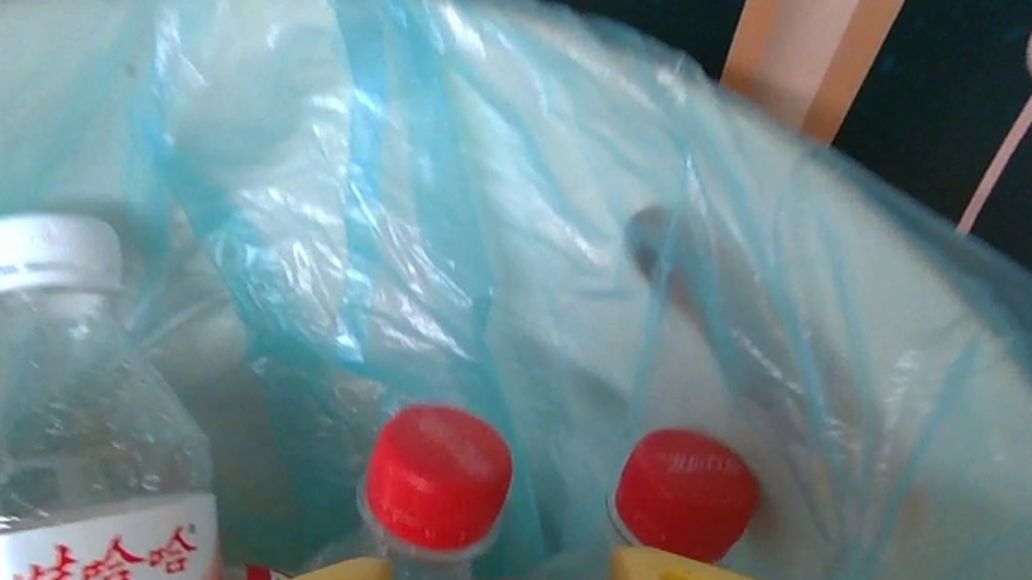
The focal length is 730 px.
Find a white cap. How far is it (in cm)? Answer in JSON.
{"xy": [23, 252], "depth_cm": 17.0}
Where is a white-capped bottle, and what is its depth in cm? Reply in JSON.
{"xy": [63, 508], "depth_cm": 15.4}
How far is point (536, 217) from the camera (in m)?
0.185
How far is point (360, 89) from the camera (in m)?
0.172
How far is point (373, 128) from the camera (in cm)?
17.9
